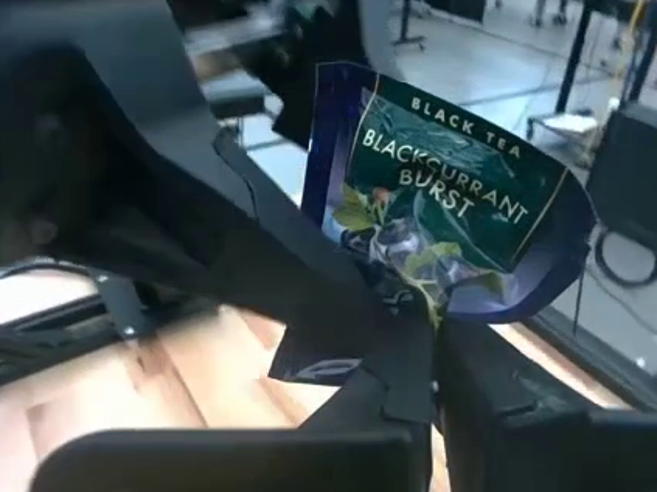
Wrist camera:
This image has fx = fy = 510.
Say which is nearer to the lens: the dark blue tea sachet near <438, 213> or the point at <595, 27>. Pretty sure it's the dark blue tea sachet near <438, 213>.
